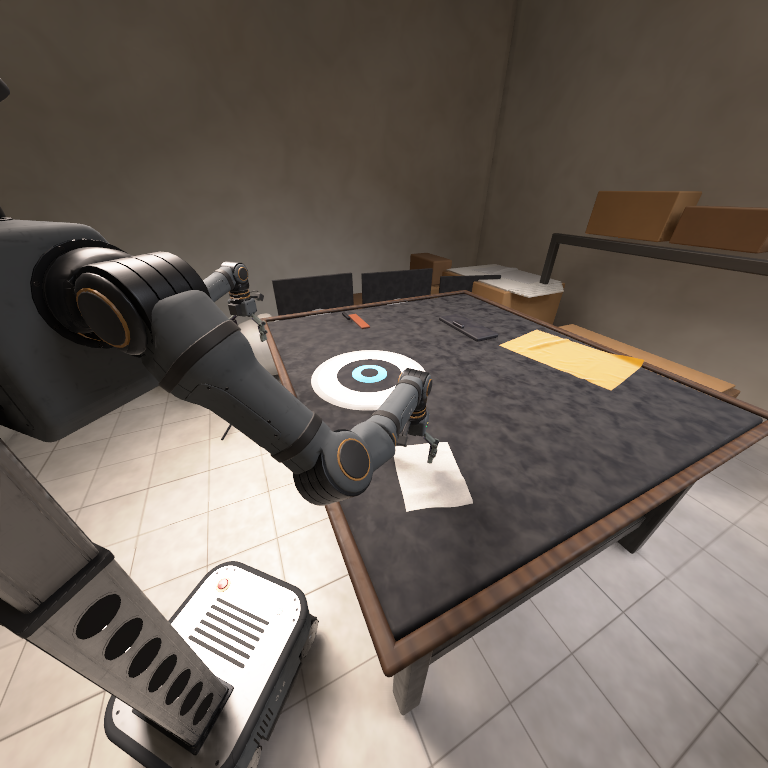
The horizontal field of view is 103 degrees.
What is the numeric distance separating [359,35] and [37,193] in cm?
314.1

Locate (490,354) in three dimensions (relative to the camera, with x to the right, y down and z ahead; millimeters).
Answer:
(489, -136, 1399)

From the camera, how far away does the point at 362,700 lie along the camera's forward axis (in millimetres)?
1000

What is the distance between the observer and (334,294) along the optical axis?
247.1cm

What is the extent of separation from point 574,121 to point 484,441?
151.21 inches

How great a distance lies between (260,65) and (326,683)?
425.4 centimetres

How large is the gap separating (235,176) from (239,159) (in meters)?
0.15

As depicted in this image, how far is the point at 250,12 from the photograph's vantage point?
8.231ft

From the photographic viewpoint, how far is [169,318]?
12.04 inches

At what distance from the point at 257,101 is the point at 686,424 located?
3892mm

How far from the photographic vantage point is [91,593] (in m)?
0.45

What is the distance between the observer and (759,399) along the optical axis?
2.32 meters

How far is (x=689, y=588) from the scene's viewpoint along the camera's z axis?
1289 millimetres

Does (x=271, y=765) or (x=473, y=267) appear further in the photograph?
(x=473, y=267)

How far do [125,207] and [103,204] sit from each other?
15.3cm

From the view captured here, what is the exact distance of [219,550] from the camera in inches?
55.60

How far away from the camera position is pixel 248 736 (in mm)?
773

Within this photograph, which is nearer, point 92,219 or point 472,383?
point 472,383

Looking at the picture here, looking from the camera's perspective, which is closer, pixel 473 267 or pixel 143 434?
pixel 143 434

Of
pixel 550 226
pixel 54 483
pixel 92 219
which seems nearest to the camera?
pixel 54 483

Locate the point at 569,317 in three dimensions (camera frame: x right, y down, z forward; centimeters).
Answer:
(215.0, -77.1, 353.0)

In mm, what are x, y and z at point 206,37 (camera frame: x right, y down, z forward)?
(-1442, -2814, 2474)

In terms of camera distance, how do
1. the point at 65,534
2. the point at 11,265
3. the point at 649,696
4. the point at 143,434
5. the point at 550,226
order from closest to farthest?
1. the point at 11,265
2. the point at 65,534
3. the point at 649,696
4. the point at 143,434
5. the point at 550,226
